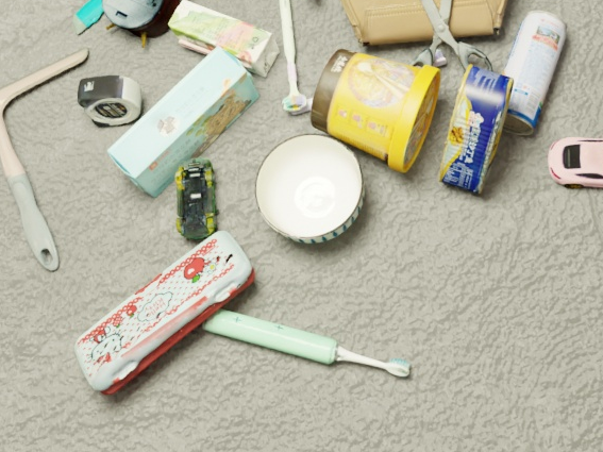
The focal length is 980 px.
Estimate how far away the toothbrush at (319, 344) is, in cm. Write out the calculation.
Opposite edges: (208, 319), (410, 373)
Real size across the line of sight ≈ 21.6 cm
Size in the image = √((410 - 208)² + (373 - 319)²) = 209 px
Depth = focal length × real size / size in the image = 980 × 21.6 / 209 = 101.3 cm
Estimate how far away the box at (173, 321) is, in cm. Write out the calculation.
Opposite edges: (84, 375), (242, 248)
Real size across the line of sight ≈ 21.1 cm
Size in the image = √((242 - 84)² + (375 - 248)²) = 203 px
Depth = focal length × real size / size in the image = 980 × 21.1 / 203 = 101.9 cm
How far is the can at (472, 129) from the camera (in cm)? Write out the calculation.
Opposite edges: (489, 70), (459, 188)
Real size across the line of sight ≈ 12.9 cm
Size in the image = √((489 - 459)² + (188 - 70)²) = 122 px
Depth = focal length × real size / size in the image = 980 × 12.9 / 122 = 103.6 cm
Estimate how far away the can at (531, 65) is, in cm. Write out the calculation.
Opposite edges: (549, 12), (509, 130)
Real size across the line of sight ≈ 14.0 cm
Size in the image = √((549 - 509)² + (130 - 12)²) = 125 px
Depth = focal length × real size / size in the image = 980 × 14.0 / 125 = 109.8 cm
